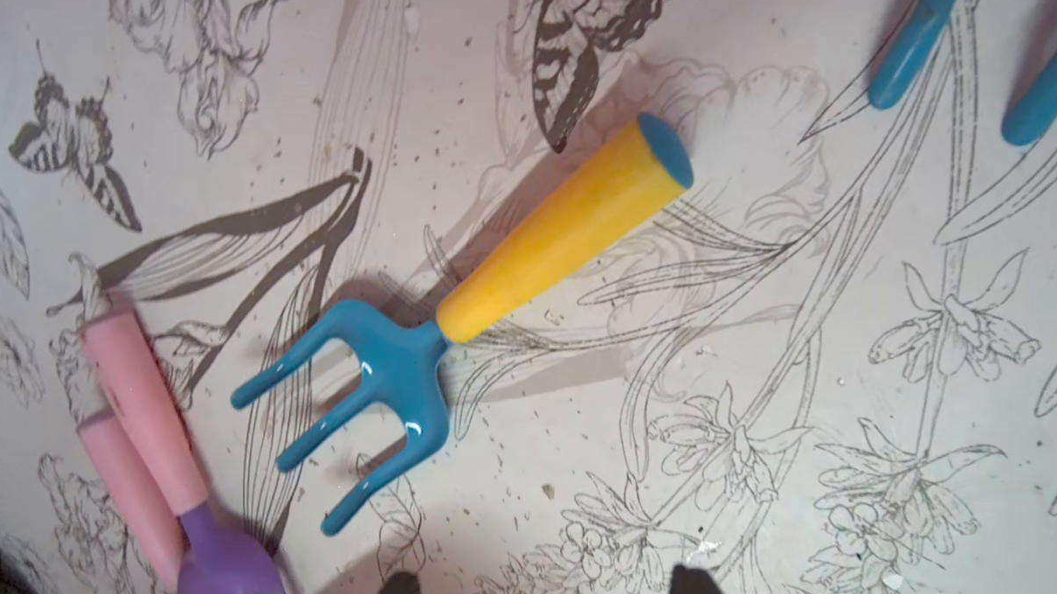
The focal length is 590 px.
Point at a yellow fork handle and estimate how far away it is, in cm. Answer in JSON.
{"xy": [633, 174], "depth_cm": 16.5}
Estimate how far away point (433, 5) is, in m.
0.20
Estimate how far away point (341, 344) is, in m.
0.26
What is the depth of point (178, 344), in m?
0.30
